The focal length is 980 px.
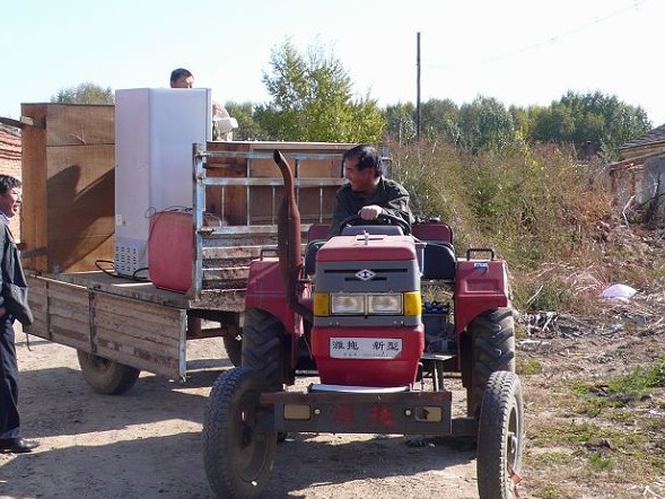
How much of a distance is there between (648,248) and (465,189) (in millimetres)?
3114

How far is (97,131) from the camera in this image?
886cm

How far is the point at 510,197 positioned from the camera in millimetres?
16544

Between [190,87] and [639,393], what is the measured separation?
15.7ft

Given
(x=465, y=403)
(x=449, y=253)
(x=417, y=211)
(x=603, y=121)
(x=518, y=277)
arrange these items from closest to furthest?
(x=449, y=253)
(x=465, y=403)
(x=518, y=277)
(x=417, y=211)
(x=603, y=121)

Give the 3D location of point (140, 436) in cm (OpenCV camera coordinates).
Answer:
(-142, 138, 723)

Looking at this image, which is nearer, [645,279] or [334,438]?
[334,438]

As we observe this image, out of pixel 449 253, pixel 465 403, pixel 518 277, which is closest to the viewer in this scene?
pixel 449 253

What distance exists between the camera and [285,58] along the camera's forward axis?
2601 cm

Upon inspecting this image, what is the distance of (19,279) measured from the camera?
6874 mm

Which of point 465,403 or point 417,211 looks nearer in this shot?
point 465,403

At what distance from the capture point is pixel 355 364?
207 inches

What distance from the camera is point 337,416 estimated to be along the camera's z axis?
5.07 metres

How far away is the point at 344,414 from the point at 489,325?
1316 millimetres

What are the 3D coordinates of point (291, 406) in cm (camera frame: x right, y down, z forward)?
(-21, 83, 515)

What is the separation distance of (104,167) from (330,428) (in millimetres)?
4711

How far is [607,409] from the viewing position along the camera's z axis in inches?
297

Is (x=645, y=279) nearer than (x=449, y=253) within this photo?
No

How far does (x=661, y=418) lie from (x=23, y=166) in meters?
5.93

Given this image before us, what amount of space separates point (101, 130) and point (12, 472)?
11.9 ft

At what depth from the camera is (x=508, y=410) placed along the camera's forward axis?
503 centimetres

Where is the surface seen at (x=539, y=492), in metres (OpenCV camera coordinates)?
(1.19, 1.40, 5.63)

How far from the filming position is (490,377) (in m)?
5.31
